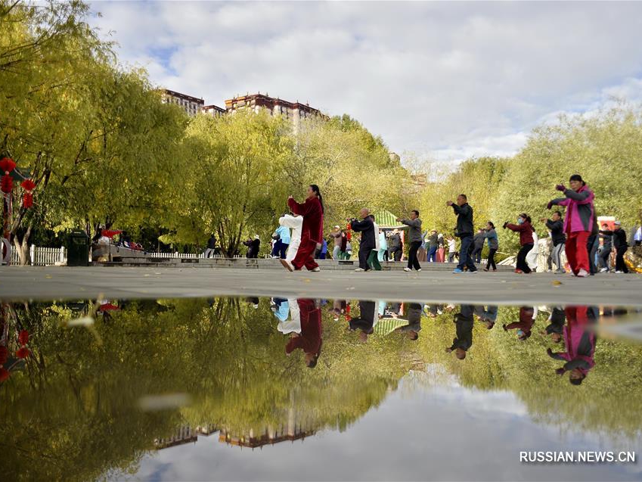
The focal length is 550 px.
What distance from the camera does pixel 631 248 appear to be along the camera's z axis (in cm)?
2745

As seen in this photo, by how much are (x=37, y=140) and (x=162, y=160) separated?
10.3 metres

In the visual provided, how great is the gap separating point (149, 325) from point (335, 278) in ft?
25.6

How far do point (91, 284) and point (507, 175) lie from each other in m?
43.4

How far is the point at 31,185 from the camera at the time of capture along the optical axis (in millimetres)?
19284

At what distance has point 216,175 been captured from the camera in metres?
31.9

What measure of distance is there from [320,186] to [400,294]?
3646cm

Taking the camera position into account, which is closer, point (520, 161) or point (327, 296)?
point (327, 296)

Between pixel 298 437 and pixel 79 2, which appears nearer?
pixel 298 437

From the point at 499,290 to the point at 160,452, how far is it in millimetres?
6366

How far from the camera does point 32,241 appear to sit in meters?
34.3

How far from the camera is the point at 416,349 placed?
2.52 metres

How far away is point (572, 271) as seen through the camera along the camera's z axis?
44.1 ft

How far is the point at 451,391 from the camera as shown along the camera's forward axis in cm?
172

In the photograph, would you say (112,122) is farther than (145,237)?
No

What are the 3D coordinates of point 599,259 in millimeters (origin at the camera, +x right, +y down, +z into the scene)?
(11898, 807, 23689)

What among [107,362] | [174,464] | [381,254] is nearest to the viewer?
[174,464]

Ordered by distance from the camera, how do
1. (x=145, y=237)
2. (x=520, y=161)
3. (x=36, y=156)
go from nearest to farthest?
(x=36, y=156)
(x=520, y=161)
(x=145, y=237)

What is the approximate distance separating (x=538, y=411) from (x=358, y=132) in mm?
54353

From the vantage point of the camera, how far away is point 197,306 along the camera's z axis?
4466 mm

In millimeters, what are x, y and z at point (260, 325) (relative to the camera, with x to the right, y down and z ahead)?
(-363, 508, 3321)

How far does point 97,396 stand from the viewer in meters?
1.59

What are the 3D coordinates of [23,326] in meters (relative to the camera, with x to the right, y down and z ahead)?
(-1.68, 0.48, 3.12)
